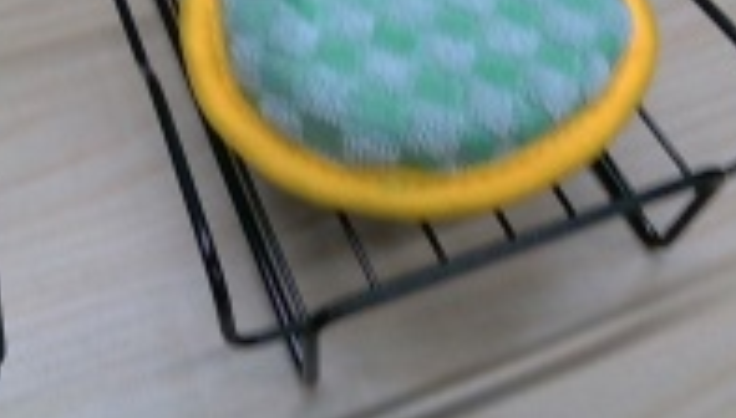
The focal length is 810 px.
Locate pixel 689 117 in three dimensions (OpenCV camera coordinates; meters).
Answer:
(0.103, -0.030, 0.265)

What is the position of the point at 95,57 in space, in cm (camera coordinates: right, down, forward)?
(-9.0, -5.0, 25.9)

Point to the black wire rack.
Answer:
(169, 69)

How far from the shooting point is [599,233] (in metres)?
0.240

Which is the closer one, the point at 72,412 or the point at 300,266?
the point at 72,412

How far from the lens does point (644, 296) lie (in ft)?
0.757

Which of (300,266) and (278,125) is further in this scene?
(300,266)

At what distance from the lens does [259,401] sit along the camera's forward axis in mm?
207

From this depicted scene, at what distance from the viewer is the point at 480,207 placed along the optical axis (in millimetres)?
184

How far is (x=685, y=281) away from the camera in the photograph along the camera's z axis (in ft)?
0.768

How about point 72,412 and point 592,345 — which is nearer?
point 72,412

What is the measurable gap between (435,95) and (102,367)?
0.360 ft

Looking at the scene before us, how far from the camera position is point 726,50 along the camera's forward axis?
0.922 ft

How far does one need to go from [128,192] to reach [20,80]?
58 millimetres

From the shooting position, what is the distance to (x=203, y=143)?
246mm

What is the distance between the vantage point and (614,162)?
0.828ft

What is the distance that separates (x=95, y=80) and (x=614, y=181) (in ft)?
0.541

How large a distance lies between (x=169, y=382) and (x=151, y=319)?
0.018 metres
